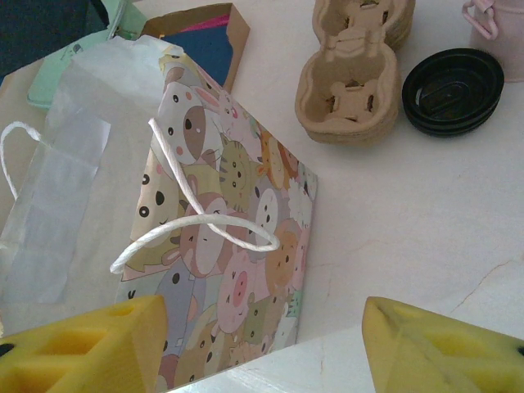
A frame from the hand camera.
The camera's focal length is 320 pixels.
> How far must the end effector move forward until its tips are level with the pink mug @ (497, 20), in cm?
25 centimeters
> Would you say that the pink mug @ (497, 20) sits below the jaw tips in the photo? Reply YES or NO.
NO
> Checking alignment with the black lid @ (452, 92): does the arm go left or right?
right
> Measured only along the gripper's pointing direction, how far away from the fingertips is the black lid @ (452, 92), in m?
0.29 meters
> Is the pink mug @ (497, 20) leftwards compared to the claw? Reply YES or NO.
NO
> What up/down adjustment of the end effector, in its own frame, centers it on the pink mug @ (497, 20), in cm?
up 8 centimeters
